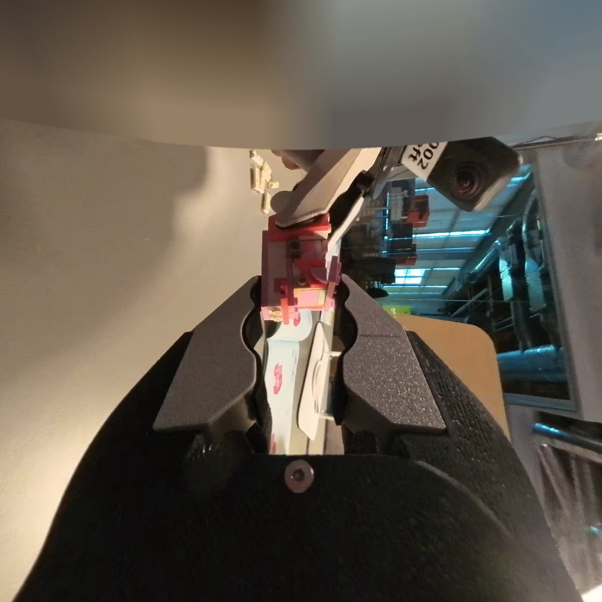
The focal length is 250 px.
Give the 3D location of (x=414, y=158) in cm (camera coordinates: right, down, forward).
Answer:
(9.5, -12.0, 21.2)

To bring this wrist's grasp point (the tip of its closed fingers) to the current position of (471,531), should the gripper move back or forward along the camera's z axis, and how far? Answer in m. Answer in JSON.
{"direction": "back", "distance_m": 0.110}

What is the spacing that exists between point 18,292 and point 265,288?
10.4cm

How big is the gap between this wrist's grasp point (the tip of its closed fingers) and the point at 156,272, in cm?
9.9

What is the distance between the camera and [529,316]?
3752 millimetres

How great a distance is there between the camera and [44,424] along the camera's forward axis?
117 mm

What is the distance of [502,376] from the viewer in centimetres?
428.0

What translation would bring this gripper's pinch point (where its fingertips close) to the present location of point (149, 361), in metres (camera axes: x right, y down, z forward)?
(-0.100, 0.054, 0.014)

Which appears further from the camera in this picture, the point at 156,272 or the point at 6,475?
the point at 156,272

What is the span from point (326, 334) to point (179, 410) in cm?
61.0

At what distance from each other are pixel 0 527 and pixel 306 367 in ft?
1.401

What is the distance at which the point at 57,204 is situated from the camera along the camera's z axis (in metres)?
0.119

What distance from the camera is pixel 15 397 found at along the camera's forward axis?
10.7 centimetres

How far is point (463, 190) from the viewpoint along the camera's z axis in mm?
193

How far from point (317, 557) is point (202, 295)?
19.9 cm

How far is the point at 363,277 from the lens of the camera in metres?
4.333

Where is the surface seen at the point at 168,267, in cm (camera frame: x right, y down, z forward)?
(-9.5, -2.4, 18.0)

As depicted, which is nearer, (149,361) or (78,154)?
(78,154)

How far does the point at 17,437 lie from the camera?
108 millimetres

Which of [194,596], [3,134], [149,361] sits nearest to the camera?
[194,596]

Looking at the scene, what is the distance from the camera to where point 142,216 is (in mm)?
160

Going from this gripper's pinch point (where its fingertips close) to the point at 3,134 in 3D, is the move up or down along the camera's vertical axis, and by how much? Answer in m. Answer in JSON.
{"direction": "up", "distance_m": 0.053}

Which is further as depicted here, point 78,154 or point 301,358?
point 301,358

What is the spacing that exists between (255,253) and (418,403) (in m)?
0.259

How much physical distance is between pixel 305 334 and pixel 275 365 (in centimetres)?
9.3

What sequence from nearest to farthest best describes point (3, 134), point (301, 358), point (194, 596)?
point (194, 596) → point (3, 134) → point (301, 358)

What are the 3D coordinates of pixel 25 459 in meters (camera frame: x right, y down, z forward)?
(-0.121, 0.069, 0.111)
